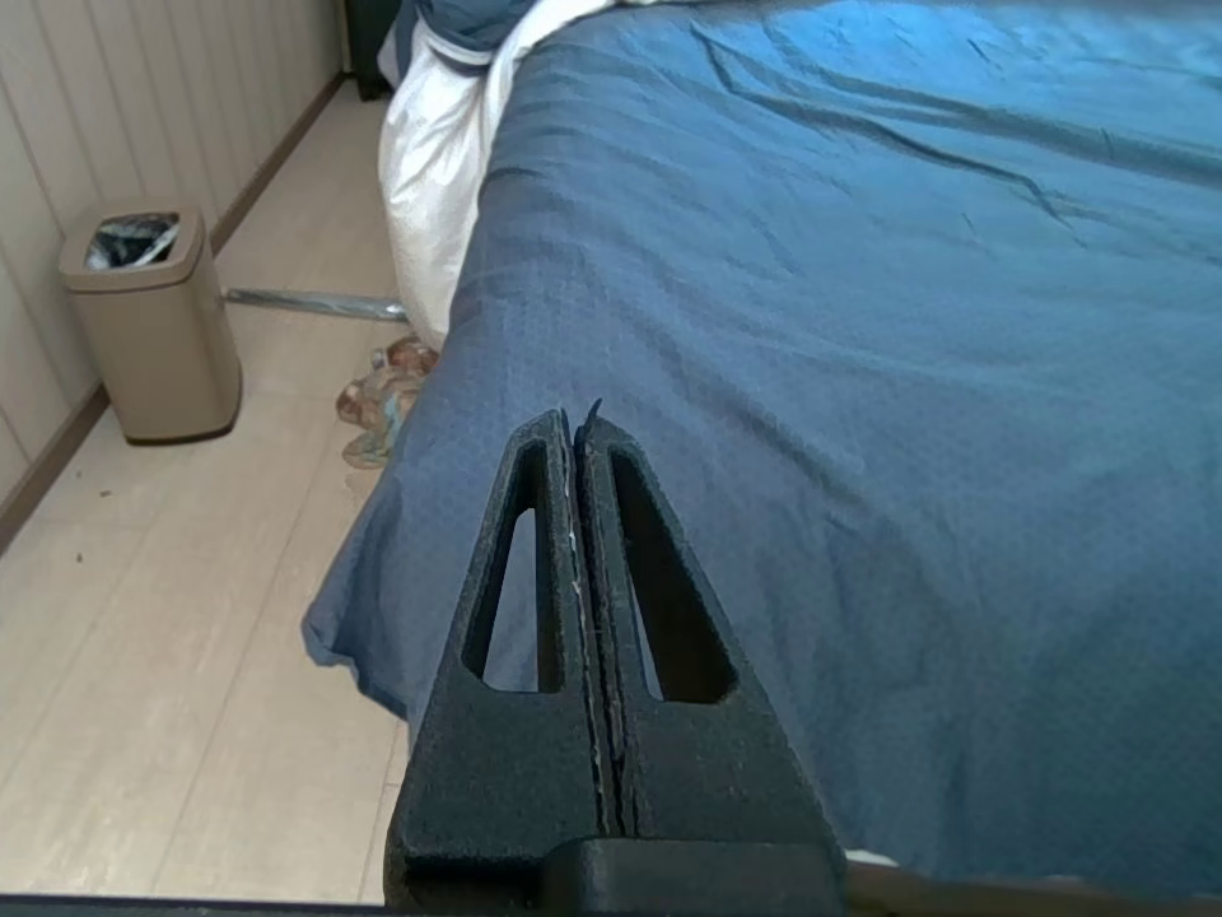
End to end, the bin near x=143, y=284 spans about 14.8 in.
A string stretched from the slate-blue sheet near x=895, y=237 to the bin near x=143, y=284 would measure 37.8 in.
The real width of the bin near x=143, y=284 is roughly 7.6 in.
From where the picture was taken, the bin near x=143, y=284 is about 44.7 in away.
